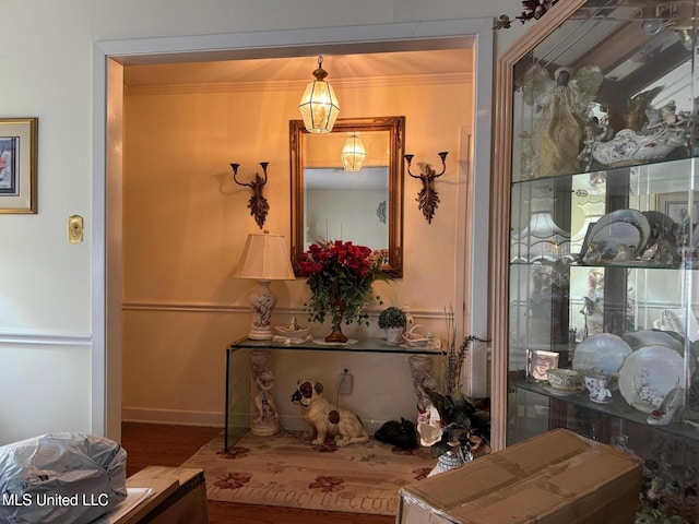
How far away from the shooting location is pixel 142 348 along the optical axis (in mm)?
3488

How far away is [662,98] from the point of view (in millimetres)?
1358

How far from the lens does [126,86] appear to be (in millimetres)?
3424

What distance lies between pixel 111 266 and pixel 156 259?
1.28 metres

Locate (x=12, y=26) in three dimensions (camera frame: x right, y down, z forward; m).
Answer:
(-1.59, -1.11, 2.23)

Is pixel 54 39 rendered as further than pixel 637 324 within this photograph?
Yes

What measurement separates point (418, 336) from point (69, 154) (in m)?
2.13

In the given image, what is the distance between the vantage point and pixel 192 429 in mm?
3369

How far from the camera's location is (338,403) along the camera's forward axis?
3285 millimetres

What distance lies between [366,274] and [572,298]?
1489 mm

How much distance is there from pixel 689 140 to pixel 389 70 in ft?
7.03

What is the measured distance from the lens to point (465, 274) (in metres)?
3.09

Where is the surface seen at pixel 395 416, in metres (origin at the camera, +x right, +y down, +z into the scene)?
(0.32, 1.06, 3.24)

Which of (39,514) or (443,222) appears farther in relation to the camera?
(443,222)

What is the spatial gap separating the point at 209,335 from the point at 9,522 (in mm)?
2366

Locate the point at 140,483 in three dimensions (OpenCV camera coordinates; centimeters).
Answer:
(-68, 71, 152)

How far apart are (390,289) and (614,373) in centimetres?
183

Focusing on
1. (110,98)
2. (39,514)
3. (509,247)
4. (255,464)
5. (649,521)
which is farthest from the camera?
(255,464)

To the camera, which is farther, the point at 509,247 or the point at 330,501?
the point at 330,501

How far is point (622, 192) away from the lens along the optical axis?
4.91ft

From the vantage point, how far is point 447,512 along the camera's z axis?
75 centimetres

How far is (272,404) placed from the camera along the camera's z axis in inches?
127

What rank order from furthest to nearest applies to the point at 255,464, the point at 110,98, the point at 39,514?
the point at 255,464
the point at 110,98
the point at 39,514
